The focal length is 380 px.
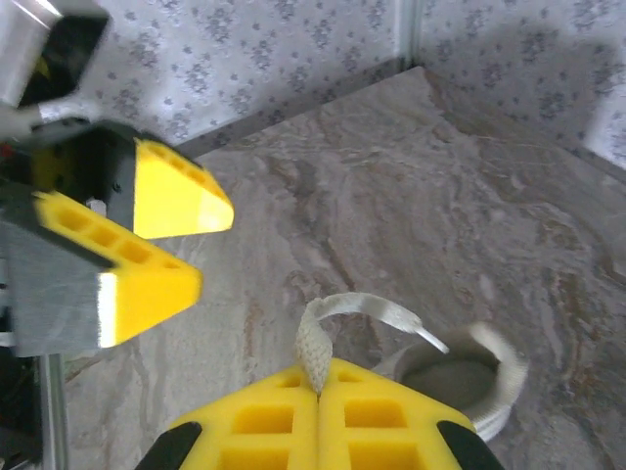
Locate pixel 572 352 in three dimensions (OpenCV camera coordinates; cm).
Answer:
(24.9, 11.3, 36.5)

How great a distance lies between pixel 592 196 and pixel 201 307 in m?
0.51

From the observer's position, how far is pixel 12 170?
0.15 metres

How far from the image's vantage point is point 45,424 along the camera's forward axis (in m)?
0.38

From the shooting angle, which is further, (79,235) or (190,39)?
(190,39)

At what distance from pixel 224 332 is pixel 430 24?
65.0cm

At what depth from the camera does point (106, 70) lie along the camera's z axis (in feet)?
1.78

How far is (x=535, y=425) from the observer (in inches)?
12.97

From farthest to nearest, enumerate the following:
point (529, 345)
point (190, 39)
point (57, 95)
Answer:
point (190, 39) > point (529, 345) > point (57, 95)

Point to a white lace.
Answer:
(360, 301)

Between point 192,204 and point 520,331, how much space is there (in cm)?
34.6

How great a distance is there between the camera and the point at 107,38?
1.704 feet

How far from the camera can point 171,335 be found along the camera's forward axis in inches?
16.89

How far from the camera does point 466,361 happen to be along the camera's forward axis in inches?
12.28

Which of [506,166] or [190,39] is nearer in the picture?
[506,166]

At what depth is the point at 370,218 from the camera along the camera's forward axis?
504 mm

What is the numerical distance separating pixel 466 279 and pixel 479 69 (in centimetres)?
41.2

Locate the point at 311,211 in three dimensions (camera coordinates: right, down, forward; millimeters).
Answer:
(-4, -33, 526)
